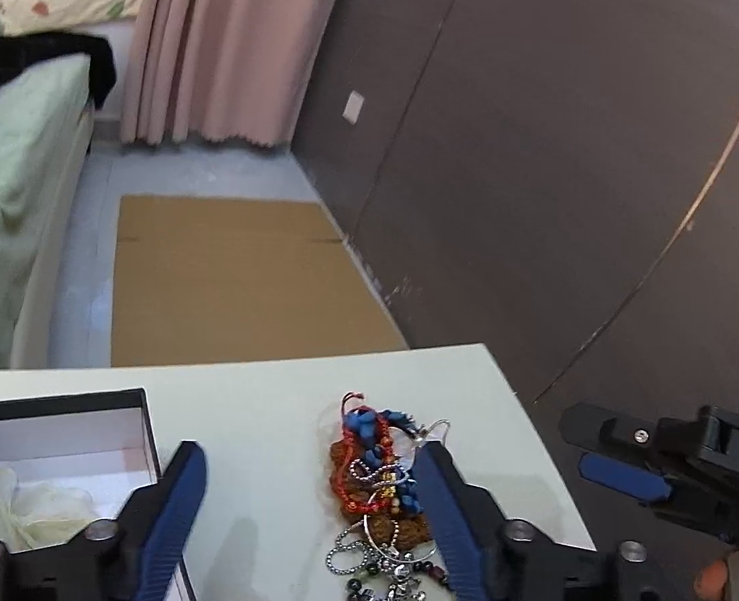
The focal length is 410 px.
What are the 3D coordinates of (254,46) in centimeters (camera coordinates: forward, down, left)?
(125.9, -93.4, 37.3)

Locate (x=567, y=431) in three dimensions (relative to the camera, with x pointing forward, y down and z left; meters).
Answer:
(0.154, 0.052, -0.085)

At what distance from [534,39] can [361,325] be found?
2.569ft

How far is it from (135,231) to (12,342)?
0.70 meters

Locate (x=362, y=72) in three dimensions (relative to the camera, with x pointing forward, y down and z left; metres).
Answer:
(1.191, -0.736, -0.001)

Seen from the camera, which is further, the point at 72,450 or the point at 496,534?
the point at 72,450

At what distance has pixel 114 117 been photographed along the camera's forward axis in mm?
1203

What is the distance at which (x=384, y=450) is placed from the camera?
23.0 cm

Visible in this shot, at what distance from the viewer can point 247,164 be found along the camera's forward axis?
148.8cm

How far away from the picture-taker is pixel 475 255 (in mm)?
848

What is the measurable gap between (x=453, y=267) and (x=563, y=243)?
0.945 ft

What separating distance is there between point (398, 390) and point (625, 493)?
182mm

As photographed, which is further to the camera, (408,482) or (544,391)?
(544,391)

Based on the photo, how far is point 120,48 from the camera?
1.05m

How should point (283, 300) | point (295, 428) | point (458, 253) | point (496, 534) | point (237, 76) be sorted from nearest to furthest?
point (496, 534), point (295, 428), point (458, 253), point (283, 300), point (237, 76)

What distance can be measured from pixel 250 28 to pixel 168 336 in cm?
112.8

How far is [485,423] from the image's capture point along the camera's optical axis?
0.32m

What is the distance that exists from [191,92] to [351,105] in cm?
57.7

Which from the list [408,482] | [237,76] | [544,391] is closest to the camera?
[408,482]

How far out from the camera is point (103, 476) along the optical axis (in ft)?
0.57

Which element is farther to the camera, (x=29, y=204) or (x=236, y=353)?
(x=236, y=353)

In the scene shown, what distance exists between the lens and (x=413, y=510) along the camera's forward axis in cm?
21.6

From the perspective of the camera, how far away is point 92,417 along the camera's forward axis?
0.16 meters
